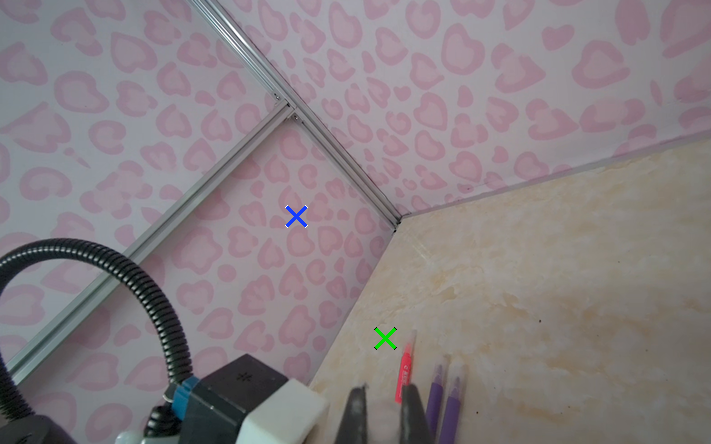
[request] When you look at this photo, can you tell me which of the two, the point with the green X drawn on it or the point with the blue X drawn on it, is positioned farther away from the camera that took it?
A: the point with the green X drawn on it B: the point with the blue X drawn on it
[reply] B
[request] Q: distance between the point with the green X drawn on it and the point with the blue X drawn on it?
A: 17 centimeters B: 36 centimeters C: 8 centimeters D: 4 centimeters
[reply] B
